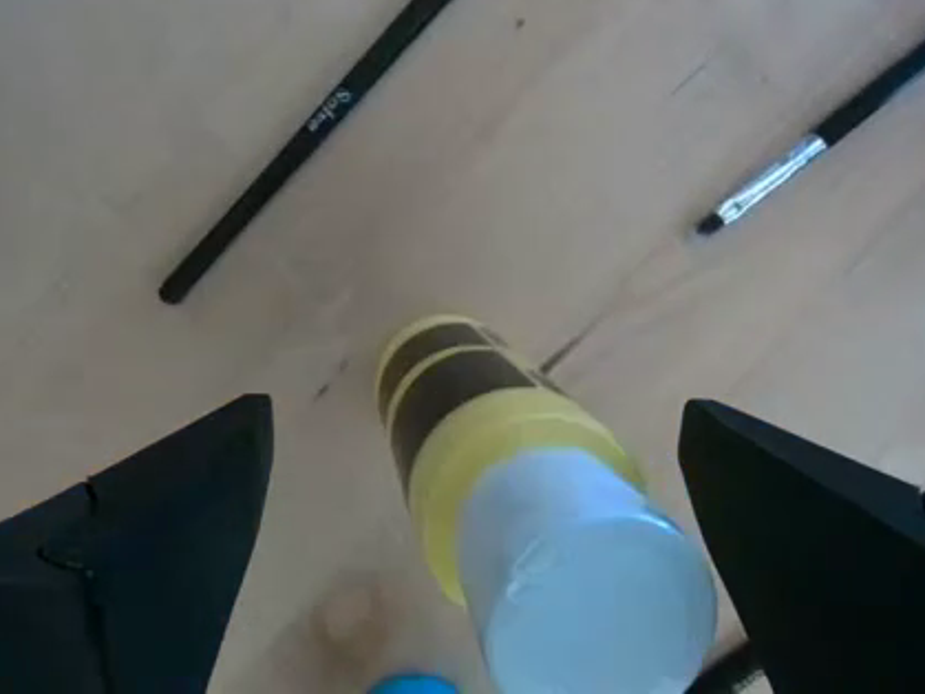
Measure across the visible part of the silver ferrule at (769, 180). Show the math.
True size ≈ 3.0 cm
Edge pixels: (723, 218), (821, 139)
Size in the image = sqrt((821 - 723)^2 + (218 - 139)^2) = 126 px
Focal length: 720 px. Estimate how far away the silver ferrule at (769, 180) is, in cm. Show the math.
Distance = focal length * true size / size in the image = 720 * 3.0 / 126 = 17.1 cm
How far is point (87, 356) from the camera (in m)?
0.16
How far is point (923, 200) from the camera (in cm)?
18.3
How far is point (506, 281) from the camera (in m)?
0.17
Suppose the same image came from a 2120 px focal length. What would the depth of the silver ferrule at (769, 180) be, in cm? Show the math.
Distance = focal length * true size / size in the image = 2120 * 3.0 / 126 = 50.5 cm
